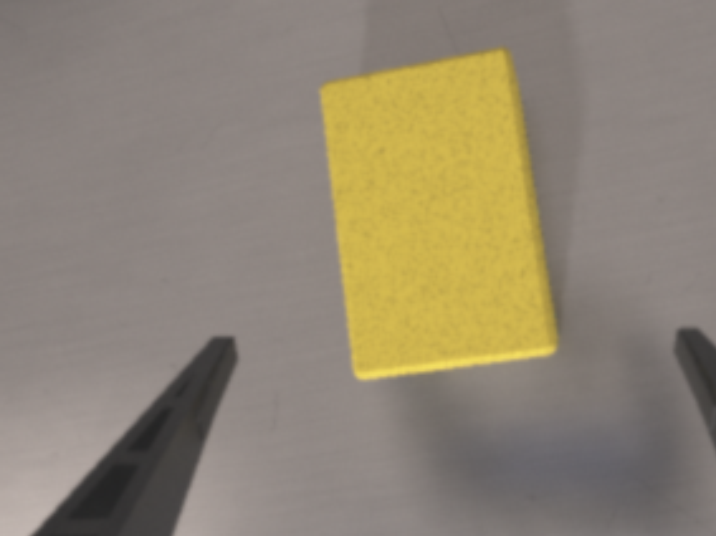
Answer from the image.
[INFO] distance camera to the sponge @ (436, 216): 221 mm
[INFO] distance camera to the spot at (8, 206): 314 mm
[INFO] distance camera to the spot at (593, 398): 241 mm
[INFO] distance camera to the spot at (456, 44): 265 mm
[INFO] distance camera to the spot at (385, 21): 274 mm
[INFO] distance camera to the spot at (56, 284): 304 mm
